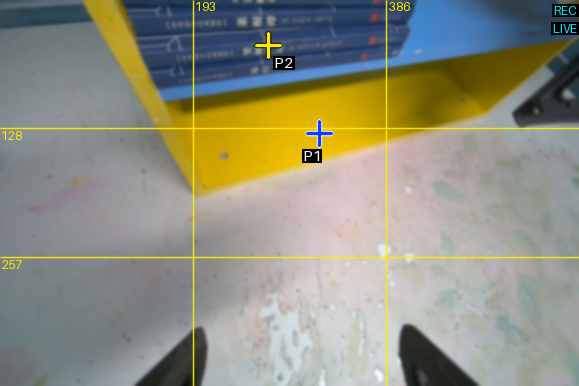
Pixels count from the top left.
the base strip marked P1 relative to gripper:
2.8 cm right / 4.0 cm up / 26.3 cm forward
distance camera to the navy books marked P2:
13.5 cm
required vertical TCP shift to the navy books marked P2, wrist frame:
11.2 cm up
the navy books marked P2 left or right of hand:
Left
